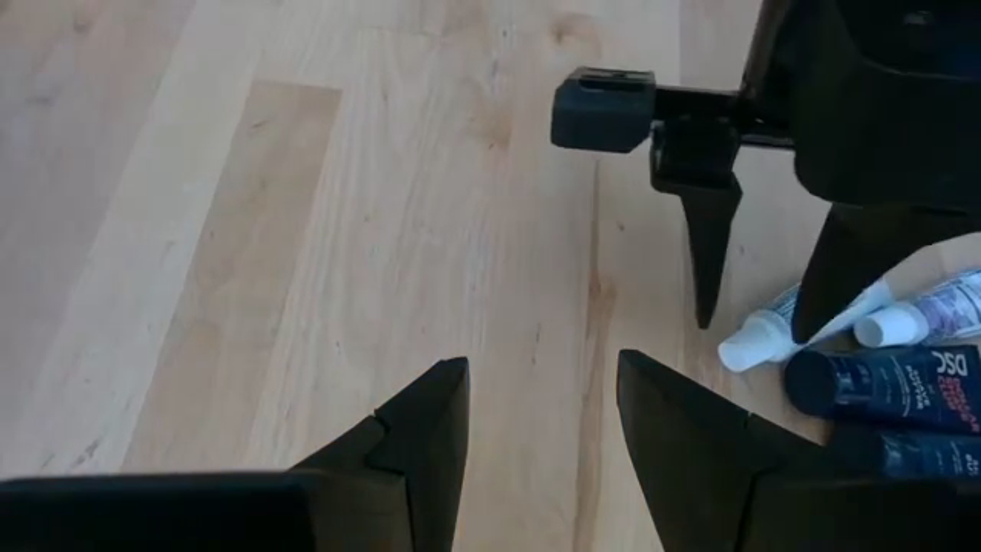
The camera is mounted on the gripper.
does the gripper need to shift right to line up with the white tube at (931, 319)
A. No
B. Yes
B
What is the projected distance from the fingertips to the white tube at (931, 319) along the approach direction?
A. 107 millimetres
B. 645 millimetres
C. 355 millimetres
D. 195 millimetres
A
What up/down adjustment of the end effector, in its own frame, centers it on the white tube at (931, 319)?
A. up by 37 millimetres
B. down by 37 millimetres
B
